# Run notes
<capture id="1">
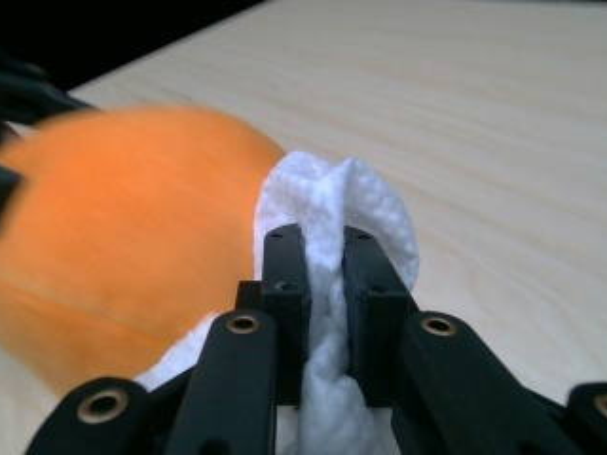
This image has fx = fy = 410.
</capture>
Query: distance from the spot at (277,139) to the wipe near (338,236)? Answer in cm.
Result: 21.9 cm
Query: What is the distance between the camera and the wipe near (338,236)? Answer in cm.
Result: 9.4 cm
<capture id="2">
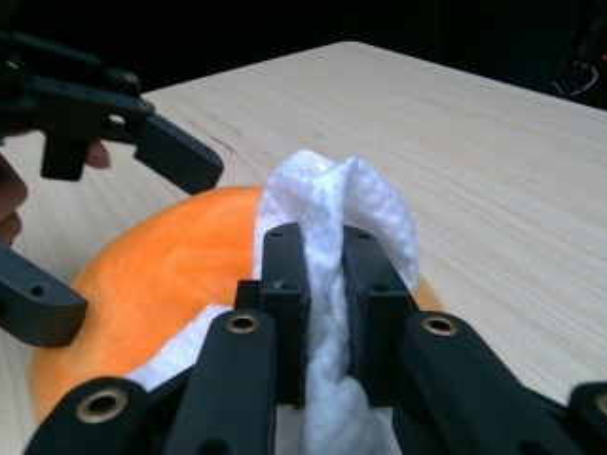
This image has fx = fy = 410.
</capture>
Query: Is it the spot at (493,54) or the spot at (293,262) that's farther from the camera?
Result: the spot at (493,54)
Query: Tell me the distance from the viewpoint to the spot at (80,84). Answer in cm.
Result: 17.9 cm
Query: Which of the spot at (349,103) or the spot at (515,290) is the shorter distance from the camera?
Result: the spot at (515,290)
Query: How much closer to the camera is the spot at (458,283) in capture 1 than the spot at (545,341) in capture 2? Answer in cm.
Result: 2.9 cm
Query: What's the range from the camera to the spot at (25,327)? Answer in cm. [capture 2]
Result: 11.2 cm
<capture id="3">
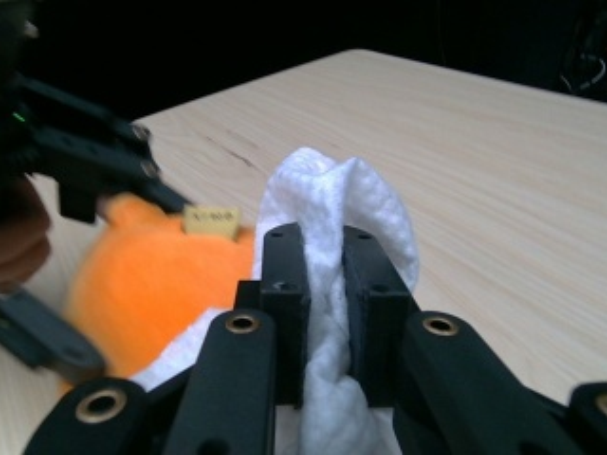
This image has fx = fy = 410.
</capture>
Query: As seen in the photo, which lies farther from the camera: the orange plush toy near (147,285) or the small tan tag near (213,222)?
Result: the small tan tag
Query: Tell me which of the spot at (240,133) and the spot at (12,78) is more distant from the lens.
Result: the spot at (240,133)
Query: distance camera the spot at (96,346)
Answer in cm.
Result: 11.9 cm
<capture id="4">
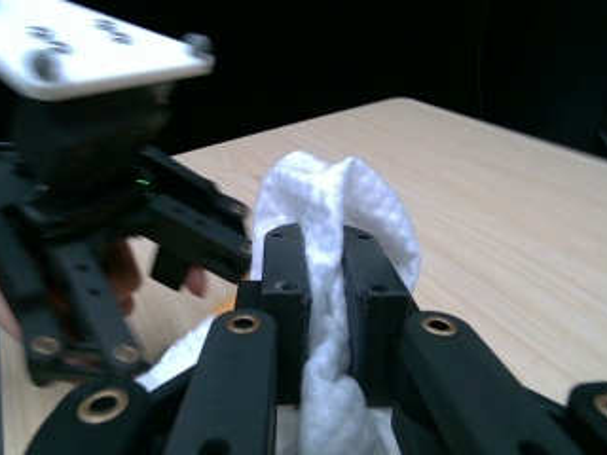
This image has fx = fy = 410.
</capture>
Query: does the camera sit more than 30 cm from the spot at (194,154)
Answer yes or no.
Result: yes
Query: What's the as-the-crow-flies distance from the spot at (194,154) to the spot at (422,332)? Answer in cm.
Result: 48.8 cm
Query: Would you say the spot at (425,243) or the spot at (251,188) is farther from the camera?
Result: the spot at (251,188)
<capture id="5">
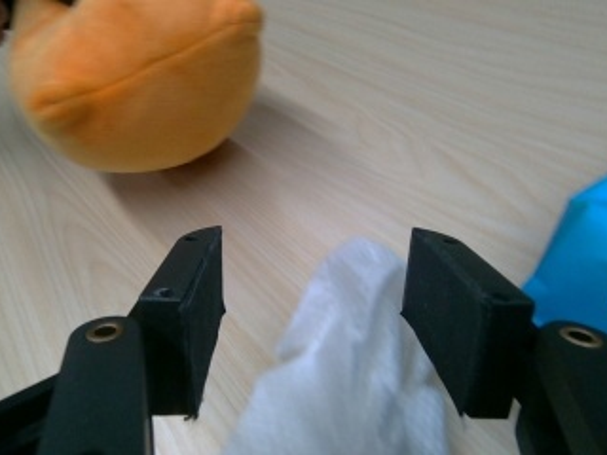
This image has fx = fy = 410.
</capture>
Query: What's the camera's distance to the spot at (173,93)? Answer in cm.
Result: 18.3 cm
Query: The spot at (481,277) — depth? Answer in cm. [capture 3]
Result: 25.9 cm
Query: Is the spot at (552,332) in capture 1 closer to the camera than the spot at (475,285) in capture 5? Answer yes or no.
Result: no
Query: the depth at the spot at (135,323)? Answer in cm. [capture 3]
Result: 11.1 cm
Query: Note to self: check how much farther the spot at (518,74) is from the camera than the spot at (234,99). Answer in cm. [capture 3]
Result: 102.1 cm
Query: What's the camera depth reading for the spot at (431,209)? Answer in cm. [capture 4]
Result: 40.1 cm
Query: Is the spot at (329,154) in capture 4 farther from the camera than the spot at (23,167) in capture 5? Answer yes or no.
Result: yes
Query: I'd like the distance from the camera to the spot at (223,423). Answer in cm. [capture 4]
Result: 4.8 cm
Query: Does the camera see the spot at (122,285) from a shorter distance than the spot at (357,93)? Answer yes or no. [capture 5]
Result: yes
